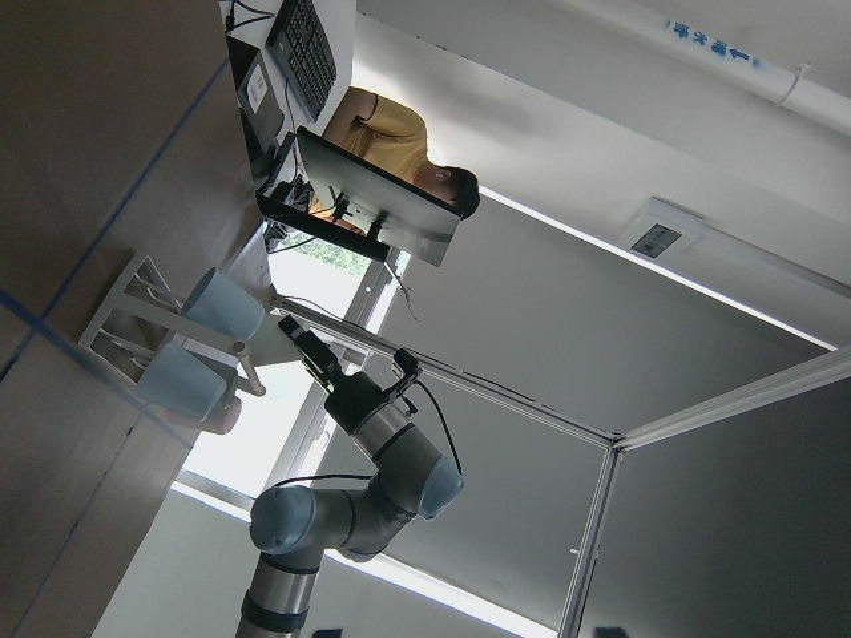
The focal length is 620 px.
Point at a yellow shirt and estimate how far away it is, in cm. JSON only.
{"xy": [388, 140], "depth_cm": 225.1}
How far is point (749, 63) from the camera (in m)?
2.235
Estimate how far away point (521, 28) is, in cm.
231.4
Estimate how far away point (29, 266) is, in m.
0.572
